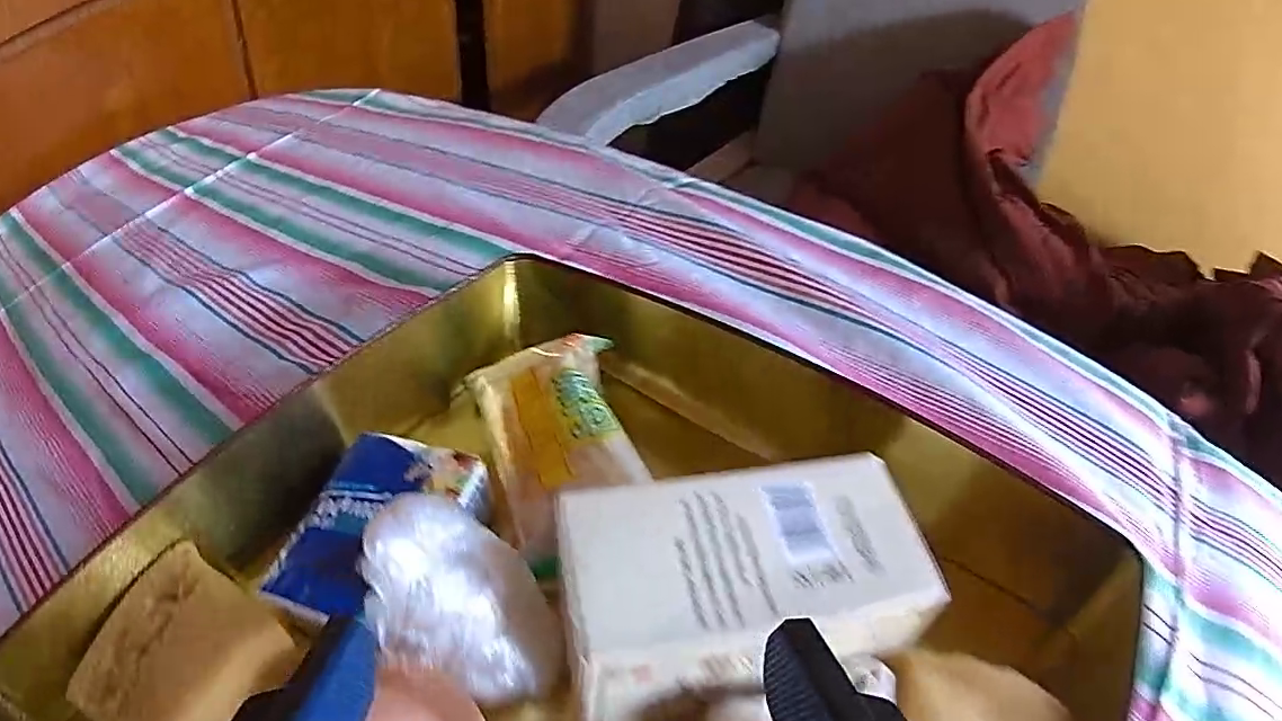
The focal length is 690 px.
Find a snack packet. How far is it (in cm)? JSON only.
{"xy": [544, 410], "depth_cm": 24.5}
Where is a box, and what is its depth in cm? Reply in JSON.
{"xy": [675, 572], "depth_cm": 16.7}
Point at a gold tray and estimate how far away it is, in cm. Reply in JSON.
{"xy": [1044, 582], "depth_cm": 19.9}
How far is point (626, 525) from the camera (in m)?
0.176
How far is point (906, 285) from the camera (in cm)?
34.9
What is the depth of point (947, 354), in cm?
30.7
